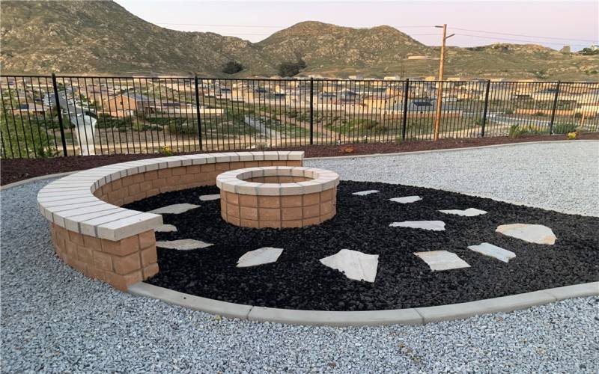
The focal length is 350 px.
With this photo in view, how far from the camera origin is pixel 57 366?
1.89 meters

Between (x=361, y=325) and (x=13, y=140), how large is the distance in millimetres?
12848

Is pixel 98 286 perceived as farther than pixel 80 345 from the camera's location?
Yes

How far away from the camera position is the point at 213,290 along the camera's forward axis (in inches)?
105

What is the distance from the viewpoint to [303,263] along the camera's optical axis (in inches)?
123

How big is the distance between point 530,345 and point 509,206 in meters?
3.16

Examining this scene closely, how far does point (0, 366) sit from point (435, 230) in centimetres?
376

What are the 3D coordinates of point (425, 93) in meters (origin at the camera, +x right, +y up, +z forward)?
(5.01, 3.70, 13.83)

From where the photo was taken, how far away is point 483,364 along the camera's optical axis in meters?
1.94

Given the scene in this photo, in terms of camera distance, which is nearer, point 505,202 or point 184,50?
point 505,202

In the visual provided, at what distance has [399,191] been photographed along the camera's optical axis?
561 centimetres

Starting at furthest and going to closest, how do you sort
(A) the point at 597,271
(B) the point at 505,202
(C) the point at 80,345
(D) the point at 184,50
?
(D) the point at 184,50 > (B) the point at 505,202 > (A) the point at 597,271 > (C) the point at 80,345

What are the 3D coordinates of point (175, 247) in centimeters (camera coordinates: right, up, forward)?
(-122, -60, 342)

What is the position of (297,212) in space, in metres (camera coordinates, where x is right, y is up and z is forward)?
(-0.02, -0.28, 3.87)

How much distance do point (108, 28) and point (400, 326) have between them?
61.2 m

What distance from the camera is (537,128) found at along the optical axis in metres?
14.2

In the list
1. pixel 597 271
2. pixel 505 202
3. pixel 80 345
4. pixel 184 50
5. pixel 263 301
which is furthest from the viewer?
pixel 184 50

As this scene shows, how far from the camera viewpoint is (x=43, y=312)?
7.90 feet

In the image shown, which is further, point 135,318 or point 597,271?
point 597,271

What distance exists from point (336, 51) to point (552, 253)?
66.9 m

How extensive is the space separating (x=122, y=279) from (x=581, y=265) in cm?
392

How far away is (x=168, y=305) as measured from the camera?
2467mm

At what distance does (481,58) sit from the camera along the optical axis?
184 ft
